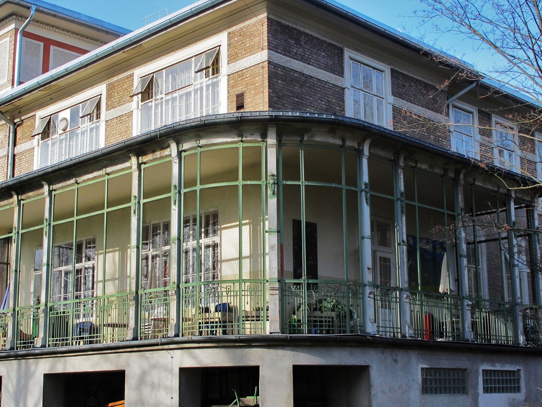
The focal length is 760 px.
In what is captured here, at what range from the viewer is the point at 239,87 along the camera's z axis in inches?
588

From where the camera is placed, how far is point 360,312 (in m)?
13.1

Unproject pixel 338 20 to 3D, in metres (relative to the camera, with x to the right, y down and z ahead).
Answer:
(1.38, -3.72, 15.71)

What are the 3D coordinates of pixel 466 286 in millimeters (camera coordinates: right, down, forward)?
(3788, 1615, 14916)

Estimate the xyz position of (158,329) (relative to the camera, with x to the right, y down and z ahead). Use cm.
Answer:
(-200, 223, 1341)

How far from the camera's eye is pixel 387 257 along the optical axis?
17.4m

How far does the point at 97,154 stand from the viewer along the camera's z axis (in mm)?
14713

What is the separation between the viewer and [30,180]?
16268 millimetres

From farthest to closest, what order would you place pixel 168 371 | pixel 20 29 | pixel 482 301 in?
pixel 20 29, pixel 482 301, pixel 168 371

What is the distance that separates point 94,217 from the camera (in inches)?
756

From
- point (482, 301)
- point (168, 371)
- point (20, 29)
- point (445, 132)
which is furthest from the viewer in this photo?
point (20, 29)

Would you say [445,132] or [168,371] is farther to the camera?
[445,132]

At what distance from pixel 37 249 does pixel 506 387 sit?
1242cm

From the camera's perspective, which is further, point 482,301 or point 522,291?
point 522,291

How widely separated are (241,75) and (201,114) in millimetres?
1246

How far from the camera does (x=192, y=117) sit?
15.4 metres

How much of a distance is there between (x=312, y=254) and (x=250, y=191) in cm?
179

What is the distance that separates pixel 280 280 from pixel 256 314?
1049 mm

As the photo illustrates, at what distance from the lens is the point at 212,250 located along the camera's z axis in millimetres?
15807

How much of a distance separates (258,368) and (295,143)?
407 cm

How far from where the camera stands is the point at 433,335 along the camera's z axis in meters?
14.0

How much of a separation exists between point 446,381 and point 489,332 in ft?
7.40

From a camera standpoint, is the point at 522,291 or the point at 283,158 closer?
the point at 283,158
